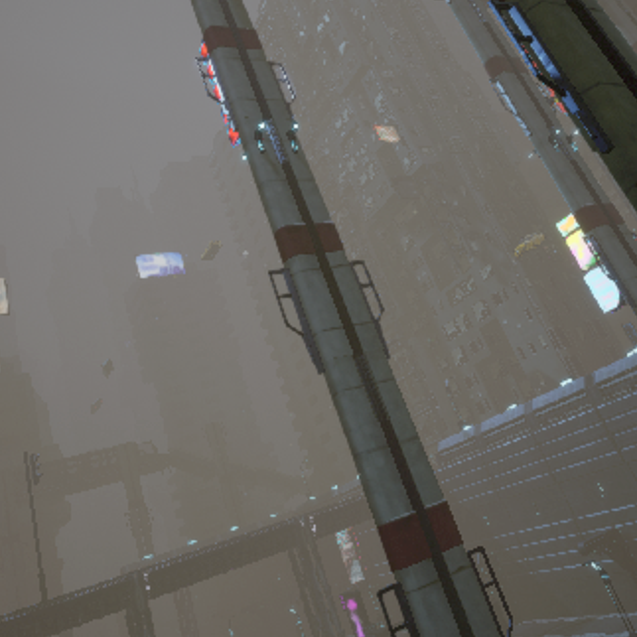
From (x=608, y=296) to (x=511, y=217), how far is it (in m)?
45.5

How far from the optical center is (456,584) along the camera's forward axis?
57.8 feet

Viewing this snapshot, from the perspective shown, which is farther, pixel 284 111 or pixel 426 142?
pixel 426 142

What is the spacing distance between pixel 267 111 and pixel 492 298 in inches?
2035

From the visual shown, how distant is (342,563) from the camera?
245 feet

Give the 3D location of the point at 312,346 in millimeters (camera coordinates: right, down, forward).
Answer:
(-237, 658, 18957)

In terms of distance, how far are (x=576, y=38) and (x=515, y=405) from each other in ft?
147

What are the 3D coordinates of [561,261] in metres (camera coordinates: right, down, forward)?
(26.25, -6.86, 70.71)

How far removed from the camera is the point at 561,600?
50228mm

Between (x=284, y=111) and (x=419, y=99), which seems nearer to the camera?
(x=284, y=111)

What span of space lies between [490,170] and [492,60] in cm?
4468

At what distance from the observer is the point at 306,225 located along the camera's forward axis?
20387 mm

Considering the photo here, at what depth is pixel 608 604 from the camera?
46924 mm

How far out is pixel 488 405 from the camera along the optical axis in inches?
2843

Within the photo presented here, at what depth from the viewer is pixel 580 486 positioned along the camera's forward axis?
154ft

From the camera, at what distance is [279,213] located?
2011 cm

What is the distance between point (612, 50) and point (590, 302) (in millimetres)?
62932

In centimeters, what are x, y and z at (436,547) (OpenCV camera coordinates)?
(297, 571, 1764)

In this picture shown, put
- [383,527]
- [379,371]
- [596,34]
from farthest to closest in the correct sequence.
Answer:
[379,371] > [383,527] > [596,34]

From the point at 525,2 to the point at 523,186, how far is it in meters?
66.2

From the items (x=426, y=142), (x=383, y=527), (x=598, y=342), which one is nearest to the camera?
(x=383, y=527)

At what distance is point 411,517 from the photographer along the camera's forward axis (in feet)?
58.3

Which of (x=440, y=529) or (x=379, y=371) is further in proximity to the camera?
(x=379, y=371)
